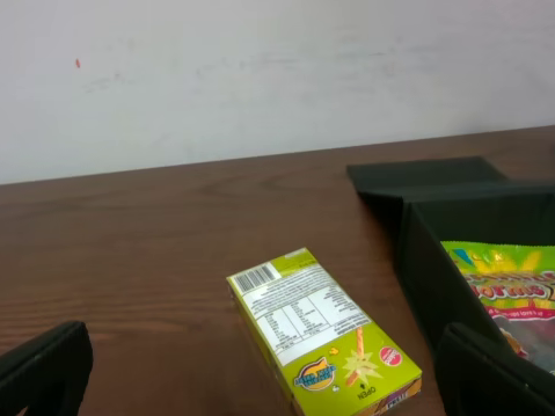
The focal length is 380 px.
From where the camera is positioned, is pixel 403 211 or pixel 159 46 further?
pixel 159 46

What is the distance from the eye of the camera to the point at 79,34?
499 millimetres

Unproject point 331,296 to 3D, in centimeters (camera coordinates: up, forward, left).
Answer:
(-6.8, 29.3, -4.2)

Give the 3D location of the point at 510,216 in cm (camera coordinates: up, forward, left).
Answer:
(-0.7, 34.3, -20.8)

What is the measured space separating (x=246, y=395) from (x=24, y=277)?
0.282 m

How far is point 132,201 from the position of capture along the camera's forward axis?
51.7 centimetres

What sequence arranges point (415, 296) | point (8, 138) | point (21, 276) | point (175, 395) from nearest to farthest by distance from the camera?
point (175, 395) → point (415, 296) → point (21, 276) → point (8, 138)

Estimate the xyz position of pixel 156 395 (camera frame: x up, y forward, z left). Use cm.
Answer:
(-13.5, 26.6, 8.7)

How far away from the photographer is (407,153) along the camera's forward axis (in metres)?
0.586

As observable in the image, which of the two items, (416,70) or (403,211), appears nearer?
(403,211)

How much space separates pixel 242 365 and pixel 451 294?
0.517 ft

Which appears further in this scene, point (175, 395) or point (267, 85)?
point (267, 85)

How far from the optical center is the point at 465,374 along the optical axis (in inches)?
3.27

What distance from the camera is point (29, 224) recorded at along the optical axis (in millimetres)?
480

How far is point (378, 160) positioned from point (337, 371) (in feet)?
1.284

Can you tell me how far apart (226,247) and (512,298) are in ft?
0.866

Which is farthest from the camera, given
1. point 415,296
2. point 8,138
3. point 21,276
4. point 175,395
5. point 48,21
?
point 8,138

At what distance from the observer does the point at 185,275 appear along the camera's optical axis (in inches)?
14.79

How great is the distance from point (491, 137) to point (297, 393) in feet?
1.840

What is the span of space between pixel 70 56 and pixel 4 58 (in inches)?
3.59

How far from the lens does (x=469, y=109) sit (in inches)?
24.27

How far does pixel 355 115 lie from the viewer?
60.1 centimetres

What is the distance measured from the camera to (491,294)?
294mm
